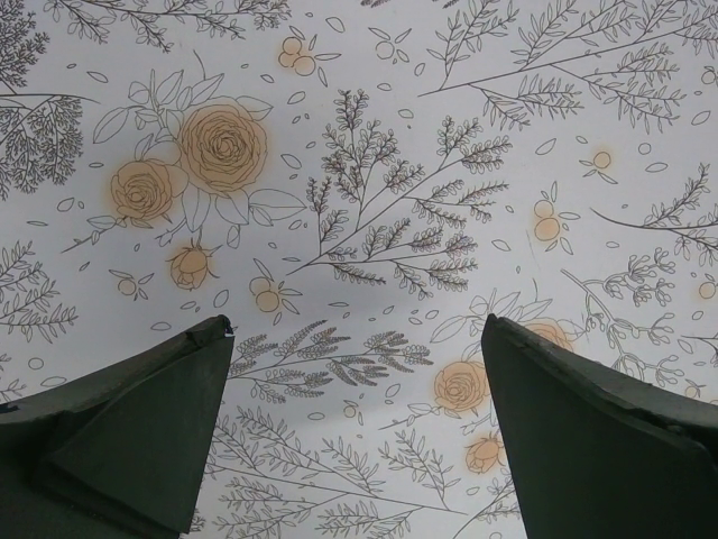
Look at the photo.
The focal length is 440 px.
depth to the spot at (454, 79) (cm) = 19.9
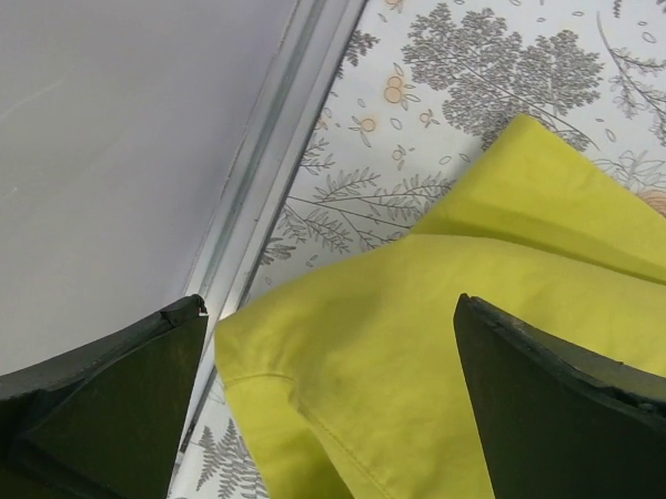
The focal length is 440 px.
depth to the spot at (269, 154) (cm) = 28.7
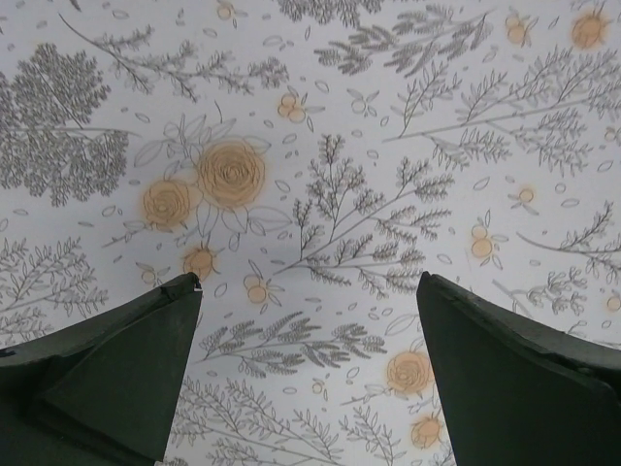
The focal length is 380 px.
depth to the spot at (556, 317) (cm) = 23.4
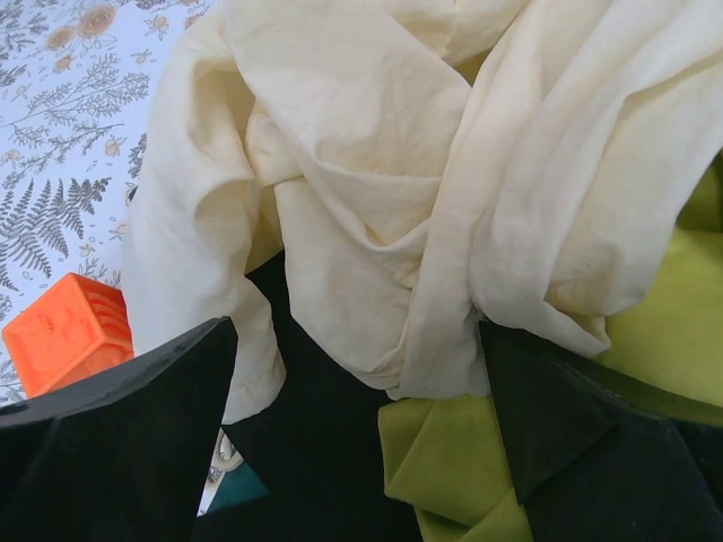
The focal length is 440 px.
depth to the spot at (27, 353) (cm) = 24.7
